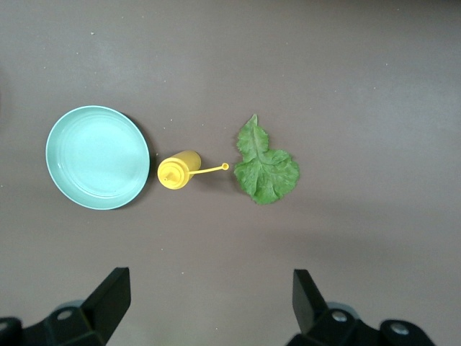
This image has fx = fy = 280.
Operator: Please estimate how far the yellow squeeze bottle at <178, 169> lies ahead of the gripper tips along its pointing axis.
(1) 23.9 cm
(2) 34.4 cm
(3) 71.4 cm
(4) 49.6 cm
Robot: 1
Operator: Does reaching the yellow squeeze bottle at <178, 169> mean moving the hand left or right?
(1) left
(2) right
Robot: 1
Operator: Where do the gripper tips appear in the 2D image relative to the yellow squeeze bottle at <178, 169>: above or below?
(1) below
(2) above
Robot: 1
